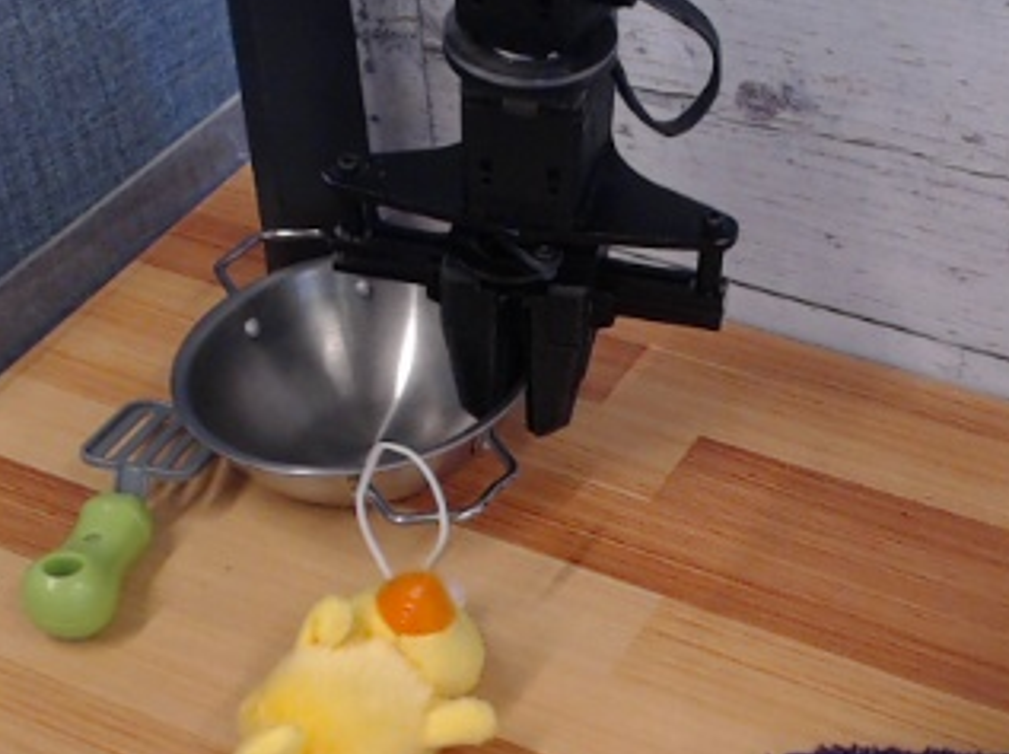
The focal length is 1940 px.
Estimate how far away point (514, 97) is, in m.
0.430
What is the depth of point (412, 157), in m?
0.483
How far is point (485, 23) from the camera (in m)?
0.430
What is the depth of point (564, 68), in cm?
43.1
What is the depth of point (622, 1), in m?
0.425
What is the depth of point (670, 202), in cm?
47.6
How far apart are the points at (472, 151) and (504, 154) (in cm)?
0.8
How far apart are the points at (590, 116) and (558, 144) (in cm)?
1.4
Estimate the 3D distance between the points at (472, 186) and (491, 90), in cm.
3.4
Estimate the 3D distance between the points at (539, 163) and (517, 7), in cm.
4.0
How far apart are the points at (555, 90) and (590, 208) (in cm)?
4.7
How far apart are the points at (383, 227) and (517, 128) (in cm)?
6.0
